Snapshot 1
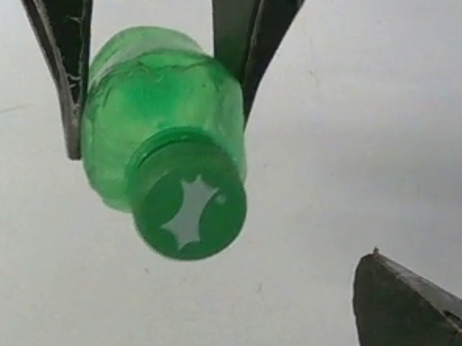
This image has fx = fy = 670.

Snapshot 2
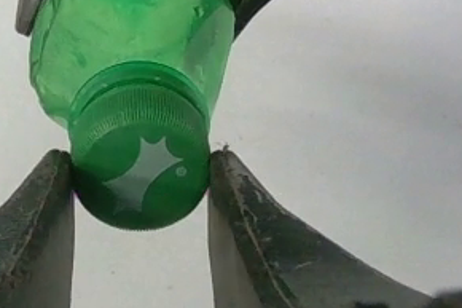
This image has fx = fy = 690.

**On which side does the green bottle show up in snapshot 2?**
left

